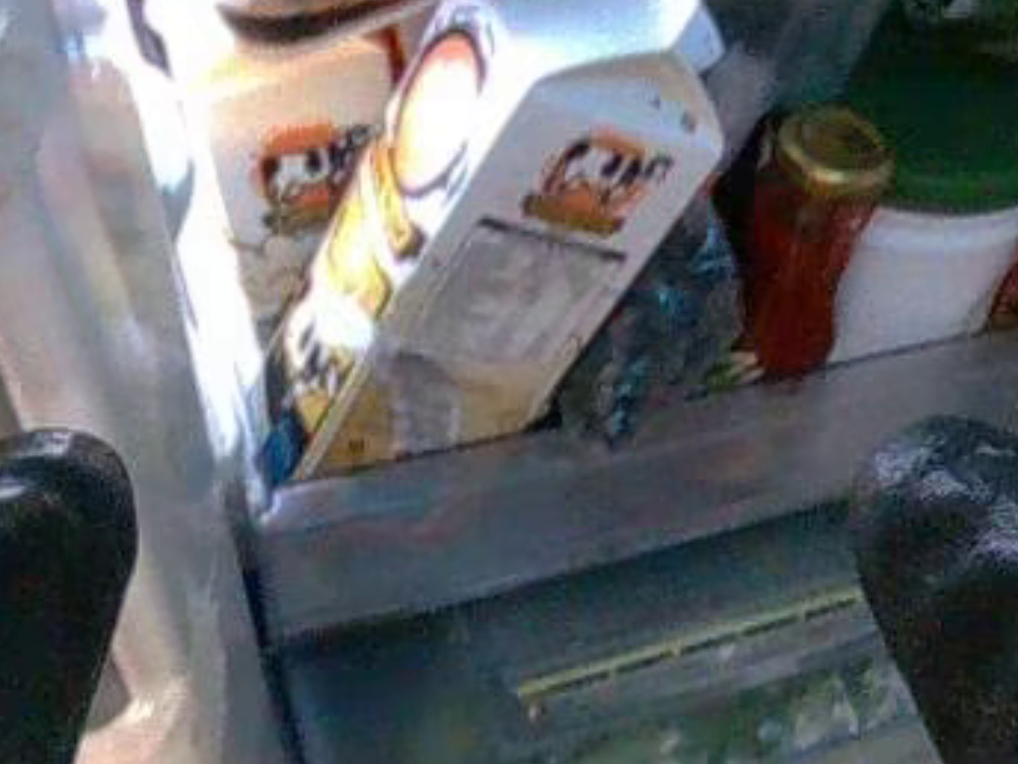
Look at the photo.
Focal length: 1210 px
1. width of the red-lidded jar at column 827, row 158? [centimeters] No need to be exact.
Approx. 4 centimeters
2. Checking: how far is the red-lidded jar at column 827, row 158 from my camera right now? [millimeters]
Approx. 378 millimeters
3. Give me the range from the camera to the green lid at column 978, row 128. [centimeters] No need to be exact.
Approx. 41 centimeters
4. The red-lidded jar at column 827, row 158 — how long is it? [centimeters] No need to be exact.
Approx. 9 centimeters
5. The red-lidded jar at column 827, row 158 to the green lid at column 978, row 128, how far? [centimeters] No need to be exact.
Approx. 8 centimeters
